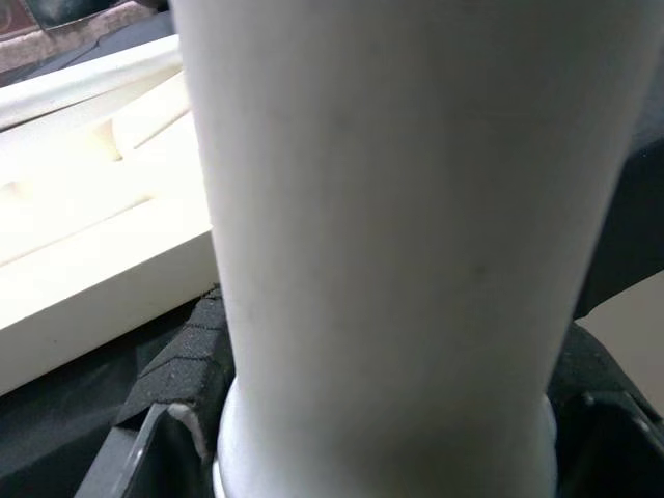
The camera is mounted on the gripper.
What's the z-distance of the leg at [394, 209] from the camera in m? Answer in a sentence. -> The range from the camera to the leg at [394, 209] is 0.043 m.
Distance between the point at [361, 136] and the leg at [394, 209] please
Answer in m. Answer in a sentence. -> The distance of the point at [361, 136] from the leg at [394, 209] is about 0.008 m.
distance from camera to the point at [322, 322] in m? Answer in a sentence. -> The point at [322, 322] appears at a camera distance of 0.050 m.
Estimate the true distance between the point at [322, 322] and the point at [211, 369]. Answer in m. Answer in a sentence. -> Going straight from the point at [322, 322] to the point at [211, 369] covers 0.028 m.
Is the point at [202, 438] nearer than 0.051 m to the camera or not? Return a boolean. -> False
The point at [211, 369] — depth in m? Answer in a sentence. -> Measured from the camera, the point at [211, 369] is 0.068 m away.
